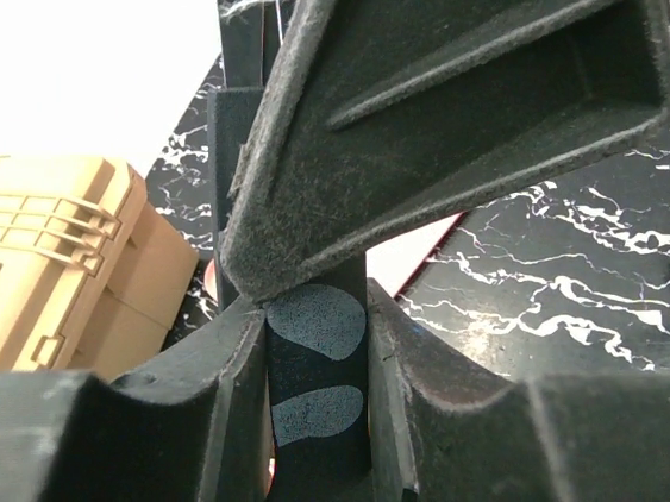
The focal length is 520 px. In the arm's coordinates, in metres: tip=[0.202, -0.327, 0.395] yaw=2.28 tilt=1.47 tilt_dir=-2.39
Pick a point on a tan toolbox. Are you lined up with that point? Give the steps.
Tan toolbox: pixel (41, 281)
Spot straight below the gripper: (460, 467)
Error right in the picture ≈ -0.321 m
Error up in the picture ≈ 0.134 m
Picture right, in the arm's axes = (cos(yaw), sin(yaw)) = (cos(2.28), sin(2.28)) = (-0.651, 0.759)
Picture up, in the arm's axes = (-sin(yaw), cos(yaw)) = (-0.759, -0.651)
Move = error right × picture right + error up × picture up = -0.321 × (-0.651, 0.759) + 0.134 × (-0.759, -0.651) = (0.107, -0.331) m
Goal = tip + move = (0.202, -0.327) + (0.107, -0.331) = (0.309, -0.658) m
Length of the move = √(0.107² + (-0.331)²) = 0.348 m
Lined up (within 0.02 m)? 0.348 ≥ 0.02, so no
